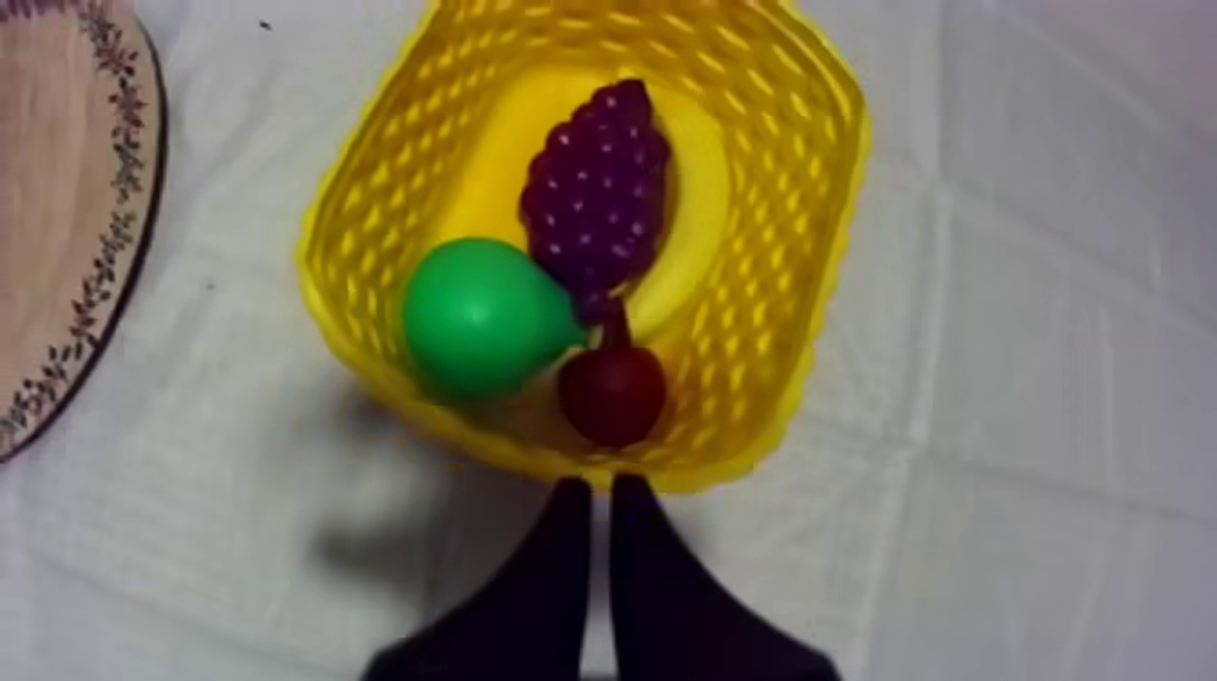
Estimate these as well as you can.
**If the yellow basket @ (799, 111) were slid straight up to the top edge of the photo, would it still be in the left half?
Options: no | yes**
no

**To approach the banana from the side away from the green pear, do I come in from the right or left, in the camera view?
Options: right | left**
right

**If you index the photo as a matrix with rows counted from the top, does the banana sit in a later row than the small red fruit @ (613, 390)?
Options: yes | no**
no

**Reading the scene right to left like a line of text, which comes first, the banana or the green pear?
Options: the banana | the green pear**
the banana

